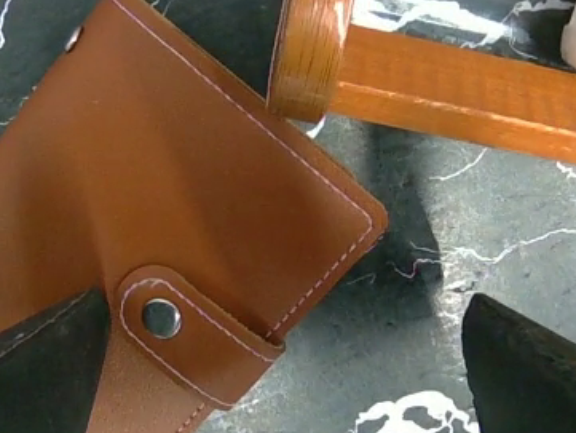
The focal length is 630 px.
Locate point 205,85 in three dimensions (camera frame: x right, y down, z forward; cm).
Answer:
(-1.8, -2.8, 13.3)

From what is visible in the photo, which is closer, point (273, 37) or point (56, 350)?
point (56, 350)

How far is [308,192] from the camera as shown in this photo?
0.456 feet

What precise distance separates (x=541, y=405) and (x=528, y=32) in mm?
89

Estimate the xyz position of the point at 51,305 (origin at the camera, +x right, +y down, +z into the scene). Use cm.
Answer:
(-5.4, 2.0, 14.2)

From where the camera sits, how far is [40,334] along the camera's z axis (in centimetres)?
11.4

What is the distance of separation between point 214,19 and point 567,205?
0.326 ft

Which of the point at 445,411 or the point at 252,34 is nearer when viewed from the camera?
the point at 252,34

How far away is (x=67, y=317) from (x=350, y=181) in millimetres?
66

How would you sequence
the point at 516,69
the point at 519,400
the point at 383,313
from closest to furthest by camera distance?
the point at 519,400
the point at 516,69
the point at 383,313

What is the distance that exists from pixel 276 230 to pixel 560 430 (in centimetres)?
7.1

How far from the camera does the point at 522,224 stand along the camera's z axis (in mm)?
161

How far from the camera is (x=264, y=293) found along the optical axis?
0.144 meters

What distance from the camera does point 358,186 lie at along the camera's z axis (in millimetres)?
141

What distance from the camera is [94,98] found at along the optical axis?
13.4cm

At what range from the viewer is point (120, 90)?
0.134 metres

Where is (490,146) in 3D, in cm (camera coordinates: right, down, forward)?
(4.2, -1.4, 12.9)

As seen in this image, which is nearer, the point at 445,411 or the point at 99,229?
the point at 99,229

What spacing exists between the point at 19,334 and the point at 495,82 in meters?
0.105

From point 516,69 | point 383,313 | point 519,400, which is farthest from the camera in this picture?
point 383,313

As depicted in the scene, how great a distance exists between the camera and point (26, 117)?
0.136 m

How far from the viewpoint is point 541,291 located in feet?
0.541

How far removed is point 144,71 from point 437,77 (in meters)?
0.061
